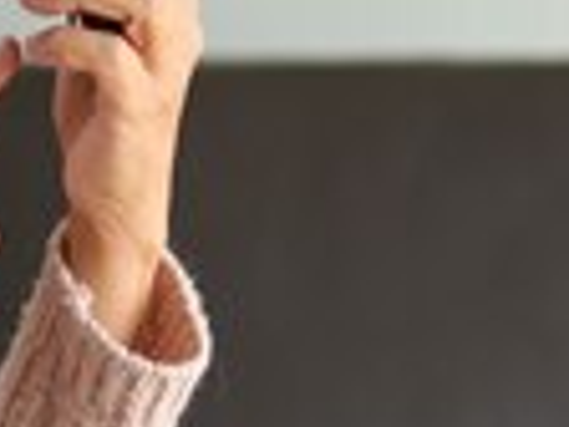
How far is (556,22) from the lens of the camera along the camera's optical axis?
2508mm

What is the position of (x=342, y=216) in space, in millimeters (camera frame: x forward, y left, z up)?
(2136, -34, -1)

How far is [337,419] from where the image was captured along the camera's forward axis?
2093 millimetres

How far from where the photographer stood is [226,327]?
82.4 inches

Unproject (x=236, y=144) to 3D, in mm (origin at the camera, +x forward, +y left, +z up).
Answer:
(2142, 28, 40)

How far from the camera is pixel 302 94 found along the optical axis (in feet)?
7.14

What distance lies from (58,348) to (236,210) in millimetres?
833

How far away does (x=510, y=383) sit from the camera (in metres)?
2.11

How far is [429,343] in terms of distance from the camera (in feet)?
6.95

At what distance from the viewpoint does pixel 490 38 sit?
251 centimetres

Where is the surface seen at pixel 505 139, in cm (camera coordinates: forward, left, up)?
(217, -13, 4)

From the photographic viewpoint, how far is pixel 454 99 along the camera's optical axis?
2185mm

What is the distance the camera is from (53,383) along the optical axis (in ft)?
4.26
